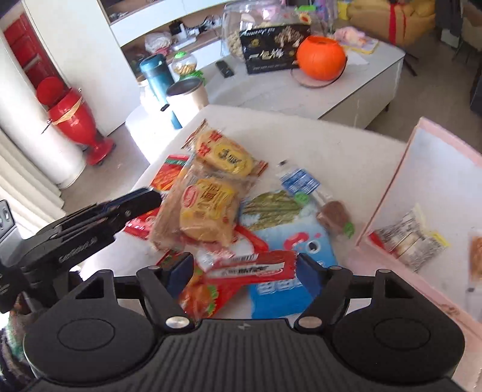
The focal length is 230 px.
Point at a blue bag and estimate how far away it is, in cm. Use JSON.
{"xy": [286, 289], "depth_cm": 18.6}
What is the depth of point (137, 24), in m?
1.09
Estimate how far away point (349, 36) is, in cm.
68.5
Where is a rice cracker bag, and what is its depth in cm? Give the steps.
Location: (223, 154)
Edges: (215, 169), (235, 141)
Size in pixels = √((235 - 215)² + (169 - 141)²) = 34 px
Actual size ≈ 4.3 cm
Depth = focal length · actual size / size in pixels = 230 · 4.3 / 34 = 29.1 cm
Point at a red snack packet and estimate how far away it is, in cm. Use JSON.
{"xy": [253, 268], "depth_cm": 19.2}
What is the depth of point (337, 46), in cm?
49.0
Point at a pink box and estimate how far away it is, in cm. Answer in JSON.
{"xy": [422, 193], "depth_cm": 22.0}
